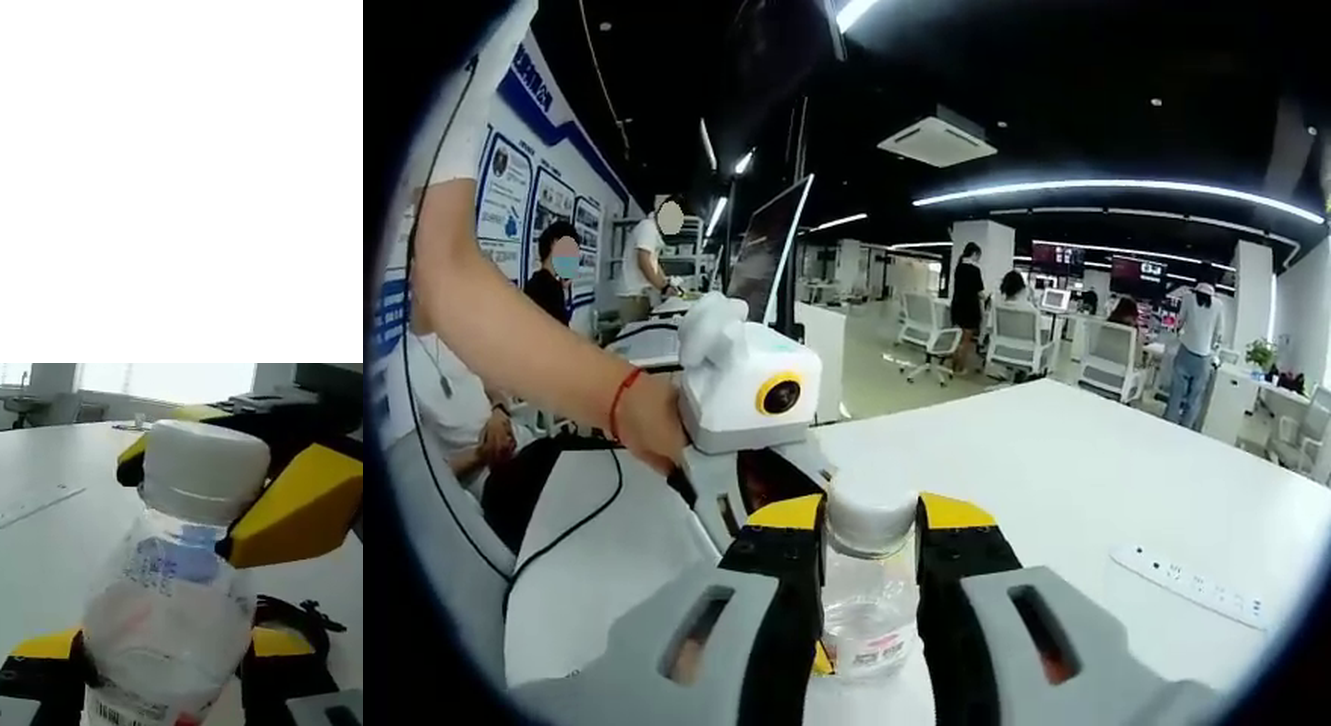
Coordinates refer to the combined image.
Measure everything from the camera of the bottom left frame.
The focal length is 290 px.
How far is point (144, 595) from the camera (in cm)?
7.2
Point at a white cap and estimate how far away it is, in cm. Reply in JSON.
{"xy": [204, 464], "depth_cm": 6.3}
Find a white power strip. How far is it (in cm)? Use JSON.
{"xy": [11, 514], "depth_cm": 38.2}
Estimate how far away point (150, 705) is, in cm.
7.6
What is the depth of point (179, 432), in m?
0.066
